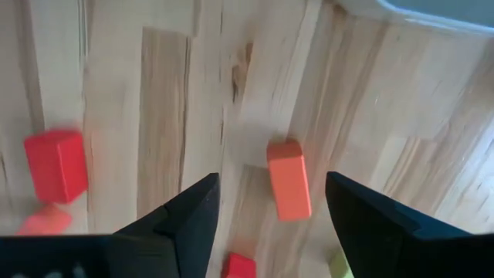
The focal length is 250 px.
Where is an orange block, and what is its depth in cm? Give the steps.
Location: (285, 155)
Opposite edges: (283, 143), (294, 219)
Size in the image = sqrt((294 - 283)^2 + (219 - 143)^2) = 77 px
True size: about 6.8 cm
Depth = focal length * true size / size in the image = 250 * 6.8 / 77 = 22.1 cm
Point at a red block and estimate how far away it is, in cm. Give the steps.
Location: (54, 147)
Opposite edges: (50, 131), (67, 202)
Size in the image = sqrt((67 - 50)^2 + (202 - 131)^2) = 73 px
True size: about 6.6 cm
Depth = focal length * true size / size in the image = 250 * 6.6 / 73 = 22.6 cm
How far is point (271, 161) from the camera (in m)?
0.203
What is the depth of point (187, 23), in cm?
19.4
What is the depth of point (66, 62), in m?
0.209
